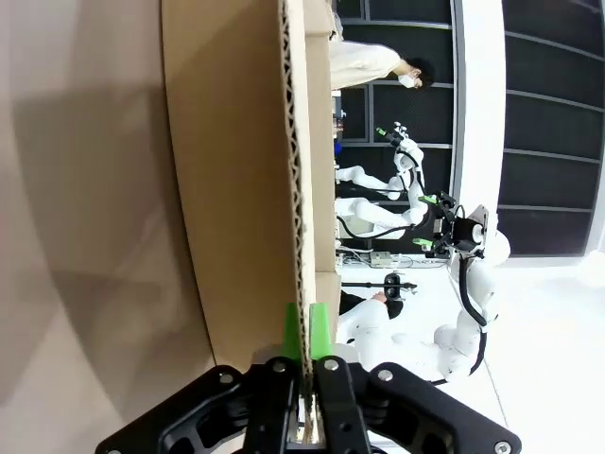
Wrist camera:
how about point (x=110, y=424), is it farther than 40 centimetres from the camera

No

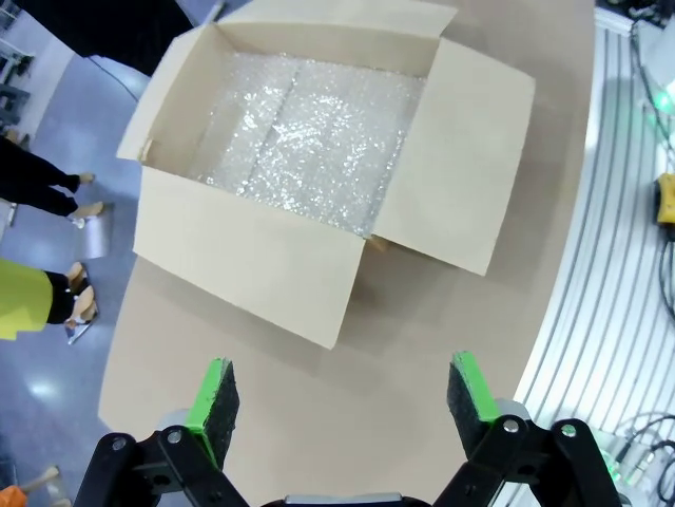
how about point (x=556, y=414), is it farther than 20 centimetres from the camera

Yes

